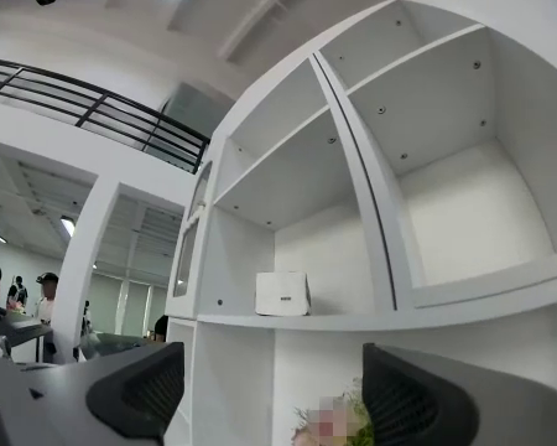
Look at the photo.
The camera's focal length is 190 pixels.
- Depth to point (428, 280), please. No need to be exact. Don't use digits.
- Twenty-eight centimetres
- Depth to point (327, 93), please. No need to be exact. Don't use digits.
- Thirty-one centimetres
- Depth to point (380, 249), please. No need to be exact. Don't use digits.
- Sixteen centimetres
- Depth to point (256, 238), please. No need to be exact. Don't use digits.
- Fifty-nine centimetres
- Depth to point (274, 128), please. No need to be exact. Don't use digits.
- Sixty-five centimetres
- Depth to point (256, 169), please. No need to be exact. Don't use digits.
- Forty-one centimetres
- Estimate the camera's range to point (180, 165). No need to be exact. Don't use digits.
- Two hundred twenty-two centimetres
